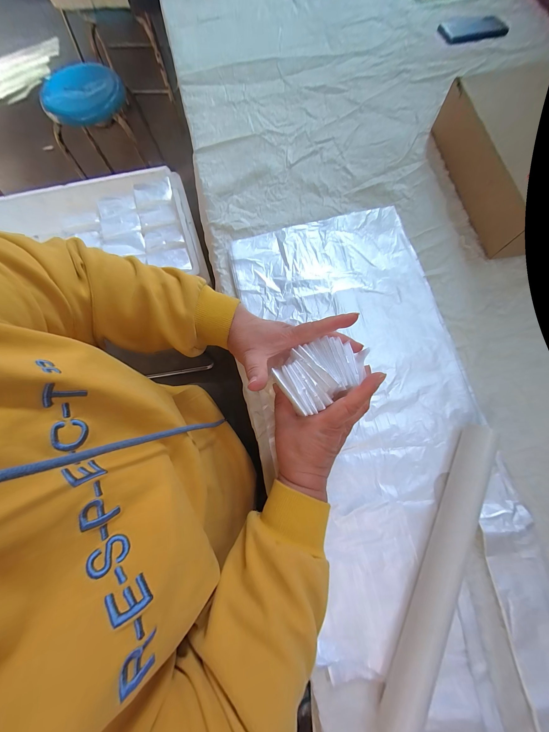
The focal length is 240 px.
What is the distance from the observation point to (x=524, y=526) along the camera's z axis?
0.310 m

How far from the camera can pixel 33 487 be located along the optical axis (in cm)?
14.6

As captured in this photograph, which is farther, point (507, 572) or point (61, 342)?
point (507, 572)

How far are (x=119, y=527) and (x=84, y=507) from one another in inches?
1.24

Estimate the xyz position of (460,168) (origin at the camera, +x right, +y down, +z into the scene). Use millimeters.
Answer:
(341, -360, 438)

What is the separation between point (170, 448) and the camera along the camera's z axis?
249 millimetres

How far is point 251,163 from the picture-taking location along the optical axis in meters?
0.463

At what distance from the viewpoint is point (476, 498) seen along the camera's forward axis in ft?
0.981

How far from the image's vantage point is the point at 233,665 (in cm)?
19.4

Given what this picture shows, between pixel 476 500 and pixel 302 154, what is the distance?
633mm

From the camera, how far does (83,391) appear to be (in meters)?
0.180

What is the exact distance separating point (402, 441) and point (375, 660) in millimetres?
251

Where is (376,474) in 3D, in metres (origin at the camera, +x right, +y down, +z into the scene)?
(0.141, 0.148, 0.329)

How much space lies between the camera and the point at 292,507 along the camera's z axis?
0.252 meters

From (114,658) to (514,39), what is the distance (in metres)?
1.125

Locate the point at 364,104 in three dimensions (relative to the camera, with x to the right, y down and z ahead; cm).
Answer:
(18.6, -53.7, 49.3)

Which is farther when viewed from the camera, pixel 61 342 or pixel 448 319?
pixel 448 319

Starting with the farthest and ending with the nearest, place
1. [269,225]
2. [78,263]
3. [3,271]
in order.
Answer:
1. [269,225]
2. [78,263]
3. [3,271]

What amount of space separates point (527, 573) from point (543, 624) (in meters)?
0.053

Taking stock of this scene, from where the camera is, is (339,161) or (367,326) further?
(339,161)

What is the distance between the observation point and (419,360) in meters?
0.366

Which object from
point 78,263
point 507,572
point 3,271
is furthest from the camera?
point 507,572

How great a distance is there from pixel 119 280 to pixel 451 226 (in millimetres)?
536
